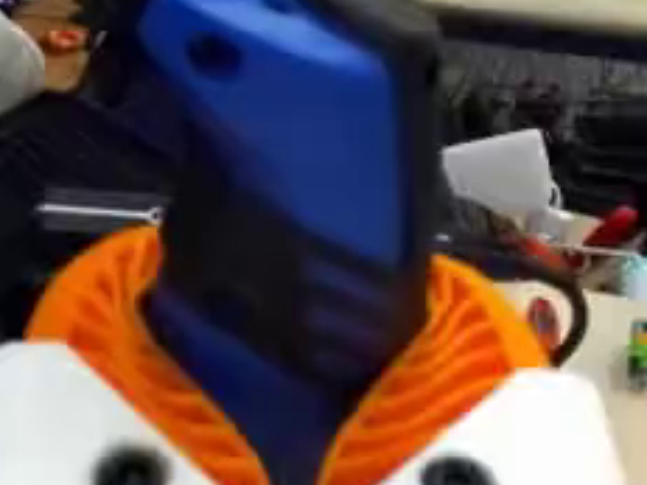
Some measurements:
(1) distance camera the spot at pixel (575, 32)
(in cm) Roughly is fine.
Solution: Close to 199 cm.
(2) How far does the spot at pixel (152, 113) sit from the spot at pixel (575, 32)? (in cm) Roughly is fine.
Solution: Roughly 113 cm.
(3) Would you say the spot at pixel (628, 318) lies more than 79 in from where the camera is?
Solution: no
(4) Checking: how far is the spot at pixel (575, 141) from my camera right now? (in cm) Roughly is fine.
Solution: It's about 249 cm away.
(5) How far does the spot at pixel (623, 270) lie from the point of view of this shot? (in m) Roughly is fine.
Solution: Around 0.91 m.
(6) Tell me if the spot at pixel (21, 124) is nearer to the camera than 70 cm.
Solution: no
